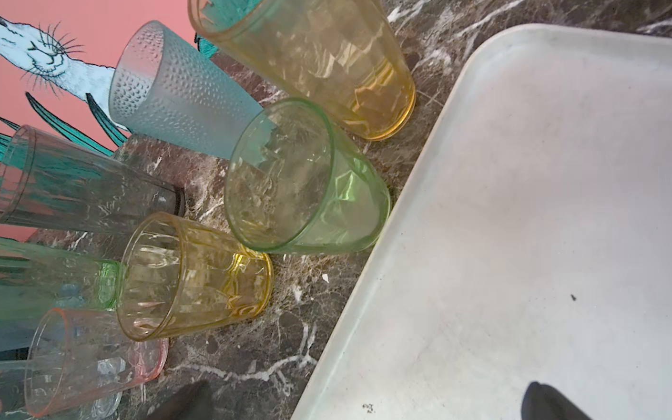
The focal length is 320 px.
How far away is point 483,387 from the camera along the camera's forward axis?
175 mm

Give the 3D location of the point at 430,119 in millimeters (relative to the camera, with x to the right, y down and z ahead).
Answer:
(71, -62, 235)

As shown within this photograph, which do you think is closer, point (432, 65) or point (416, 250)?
point (416, 250)

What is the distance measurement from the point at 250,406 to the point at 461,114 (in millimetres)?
276

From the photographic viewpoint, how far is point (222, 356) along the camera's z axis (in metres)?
0.309

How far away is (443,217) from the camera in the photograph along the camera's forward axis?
21.2 cm

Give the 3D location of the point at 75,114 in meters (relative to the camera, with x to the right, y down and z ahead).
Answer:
(-0.373, -0.128, 0.502)

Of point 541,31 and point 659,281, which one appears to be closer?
point 659,281

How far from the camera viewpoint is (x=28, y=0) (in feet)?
1.230

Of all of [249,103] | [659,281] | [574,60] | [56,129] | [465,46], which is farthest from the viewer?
[56,129]

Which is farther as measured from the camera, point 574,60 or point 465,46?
point 465,46

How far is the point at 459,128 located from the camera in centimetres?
21.9

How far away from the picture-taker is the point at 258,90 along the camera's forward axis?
1.206 ft

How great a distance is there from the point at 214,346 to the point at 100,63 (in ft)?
1.225

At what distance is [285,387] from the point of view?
25.9 cm

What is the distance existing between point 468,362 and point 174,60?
27.8 cm

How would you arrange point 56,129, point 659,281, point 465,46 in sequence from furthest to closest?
point 56,129 > point 465,46 > point 659,281

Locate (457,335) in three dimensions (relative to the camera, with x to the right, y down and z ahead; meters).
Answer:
(0.075, 0.072, 0.189)

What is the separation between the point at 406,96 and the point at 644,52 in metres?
0.135

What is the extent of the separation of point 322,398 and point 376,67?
8.51 inches

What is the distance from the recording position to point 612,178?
6.32 inches

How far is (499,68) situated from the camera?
21.1cm

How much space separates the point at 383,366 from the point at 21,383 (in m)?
0.356
